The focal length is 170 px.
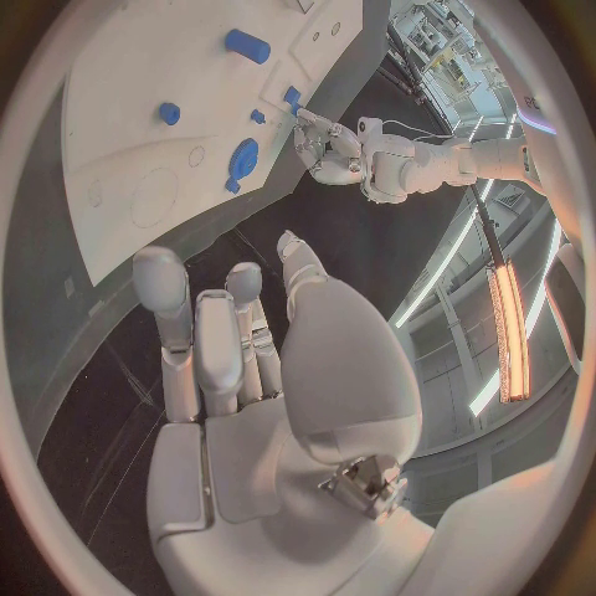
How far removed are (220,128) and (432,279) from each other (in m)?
2.43

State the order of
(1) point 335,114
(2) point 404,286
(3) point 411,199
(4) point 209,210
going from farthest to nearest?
(2) point 404,286 → (3) point 411,199 → (1) point 335,114 → (4) point 209,210

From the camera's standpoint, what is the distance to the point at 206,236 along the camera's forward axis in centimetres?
31.3

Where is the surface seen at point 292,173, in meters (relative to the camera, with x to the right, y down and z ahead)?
(-0.001, -0.358, 0.540)

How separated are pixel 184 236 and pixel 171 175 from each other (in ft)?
0.39

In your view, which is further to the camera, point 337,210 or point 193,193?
point 337,210

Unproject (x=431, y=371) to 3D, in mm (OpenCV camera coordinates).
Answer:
(2011, 862, 1842)

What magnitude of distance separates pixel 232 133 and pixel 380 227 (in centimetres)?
102.0

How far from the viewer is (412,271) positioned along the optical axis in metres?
1.05

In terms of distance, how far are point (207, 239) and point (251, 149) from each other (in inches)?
6.94

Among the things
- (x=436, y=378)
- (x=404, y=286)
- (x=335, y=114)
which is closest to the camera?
(x=335, y=114)

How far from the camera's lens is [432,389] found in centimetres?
172.3

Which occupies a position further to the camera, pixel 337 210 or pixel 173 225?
pixel 337 210

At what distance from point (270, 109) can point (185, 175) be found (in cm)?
15.5

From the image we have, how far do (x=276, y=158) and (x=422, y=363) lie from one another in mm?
2780

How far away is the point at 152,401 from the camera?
1.548 ft

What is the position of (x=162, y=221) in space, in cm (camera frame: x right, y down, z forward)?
(-16.4, -7.7, 16.4)

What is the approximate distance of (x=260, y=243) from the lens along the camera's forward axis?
95.3 cm

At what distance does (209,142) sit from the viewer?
152 millimetres

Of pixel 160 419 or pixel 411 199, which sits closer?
pixel 160 419

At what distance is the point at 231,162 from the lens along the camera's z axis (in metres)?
0.21

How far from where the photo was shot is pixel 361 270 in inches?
41.03

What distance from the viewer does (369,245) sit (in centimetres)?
98.8
